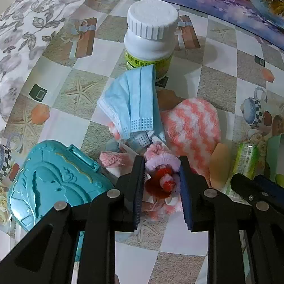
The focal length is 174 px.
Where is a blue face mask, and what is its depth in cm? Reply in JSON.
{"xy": [133, 100], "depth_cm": 16.6}
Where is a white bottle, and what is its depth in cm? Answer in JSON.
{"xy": [150, 35], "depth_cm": 15.1}
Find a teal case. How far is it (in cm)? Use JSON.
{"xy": [53, 185], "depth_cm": 9.7}
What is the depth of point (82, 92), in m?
0.219
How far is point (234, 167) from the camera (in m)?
0.179
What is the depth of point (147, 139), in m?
0.169
